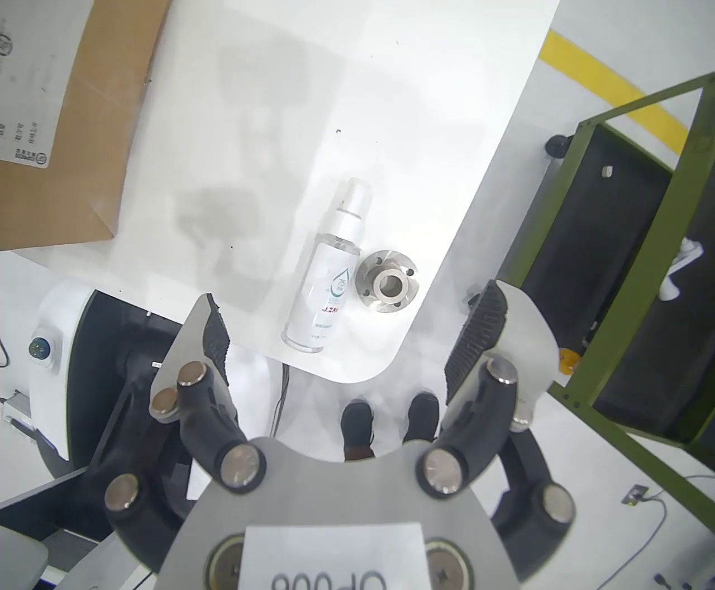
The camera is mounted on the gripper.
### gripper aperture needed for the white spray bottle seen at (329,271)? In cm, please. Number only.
4.1

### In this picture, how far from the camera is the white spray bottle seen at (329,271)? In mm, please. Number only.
212

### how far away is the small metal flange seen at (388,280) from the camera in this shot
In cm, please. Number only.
22.9

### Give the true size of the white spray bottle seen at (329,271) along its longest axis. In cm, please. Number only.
15.6

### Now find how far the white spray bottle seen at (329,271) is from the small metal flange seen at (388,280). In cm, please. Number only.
5.2

